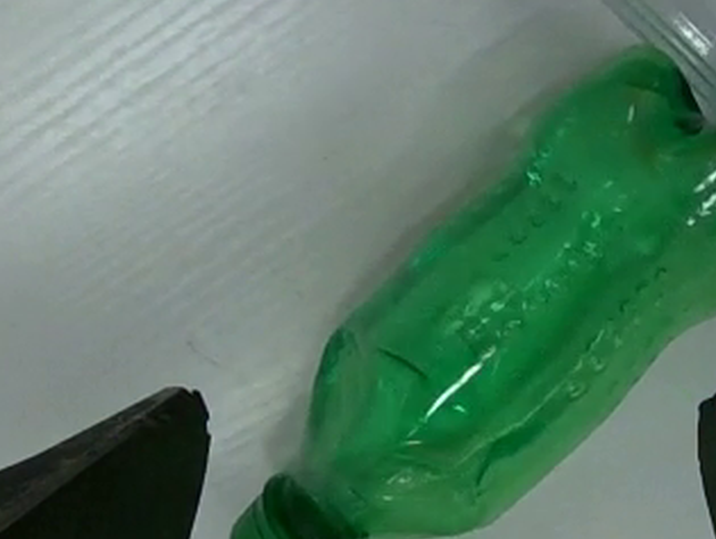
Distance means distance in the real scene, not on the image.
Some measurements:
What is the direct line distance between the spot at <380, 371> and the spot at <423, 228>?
1.7 inches
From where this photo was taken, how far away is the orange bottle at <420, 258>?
I'd need a view that shows the orange bottle, and this one doesn't.
